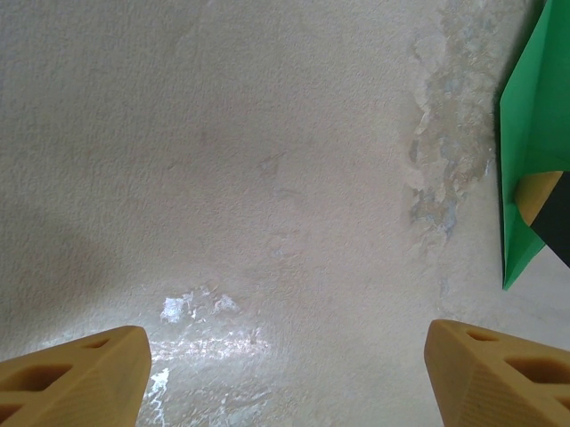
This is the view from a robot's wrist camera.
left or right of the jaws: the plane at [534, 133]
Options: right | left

right

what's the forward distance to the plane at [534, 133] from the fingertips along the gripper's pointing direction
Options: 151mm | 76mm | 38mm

151mm

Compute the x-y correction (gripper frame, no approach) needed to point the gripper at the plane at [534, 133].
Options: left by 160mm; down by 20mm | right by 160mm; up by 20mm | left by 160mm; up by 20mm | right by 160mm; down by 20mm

right by 160mm; up by 20mm

